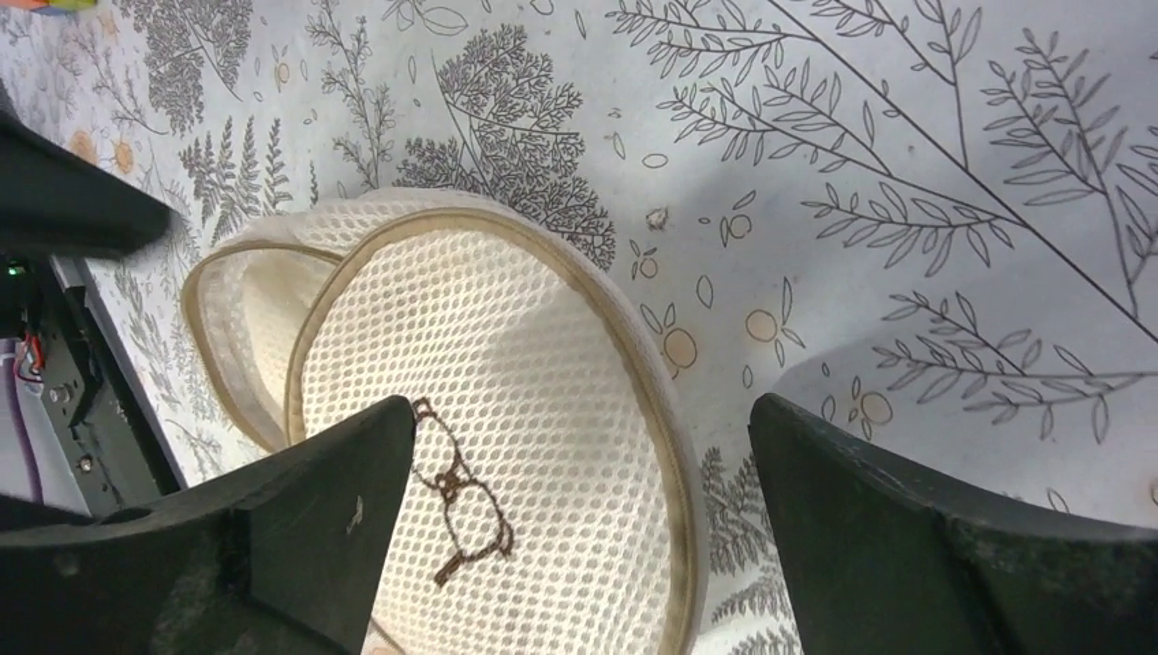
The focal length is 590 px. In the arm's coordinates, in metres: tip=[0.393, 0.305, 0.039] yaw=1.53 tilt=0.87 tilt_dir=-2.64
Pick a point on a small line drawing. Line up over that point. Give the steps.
Small line drawing: pixel (678, 344)
Where the gripper would land: (581, 406)
Error right in the image: about 0.012 m
Error up in the image: about 0.013 m
Image right, in the arm's axes = (cos(yaw), sin(yaw)) = (cos(1.53), sin(1.53)) = (0.041, 0.999)
Image up, in the arm's axes = (-sin(yaw), cos(yaw)) = (-0.999, 0.041)
Move = error right * image right + error up * image up = 0.012 * (0.041, 0.999) + 0.013 * (-0.999, 0.041) = (-0.012, 0.013) m
New position = tip + move = (0.393, 0.305) + (-0.012, 0.013) = (0.381, 0.318) m
Distance to move = sqrt((-0.012)^2 + 0.013^2) = 0.018 m
Lined up before moving (within 0.02 m)? 0.018 < 0.02, so yes
